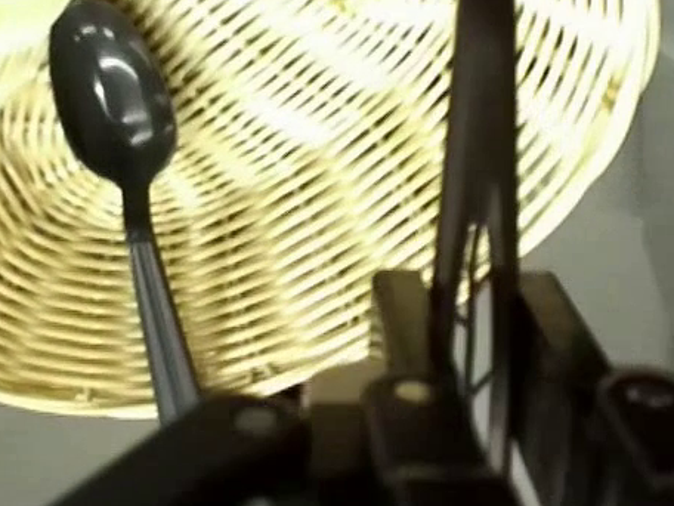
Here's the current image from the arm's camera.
- I want to know how far the spoon at pixel column 114, row 93 is from the basket at pixel column 306, row 213. I need it in centimetres.
- 7.4 cm.
- What's the z-distance of the basket at pixel column 306, row 213 from the camera in centimetres?
- 34.3 cm.
- Depth reading at the spoon at pixel column 114, row 93 in centimetres?
- 30.3 cm.
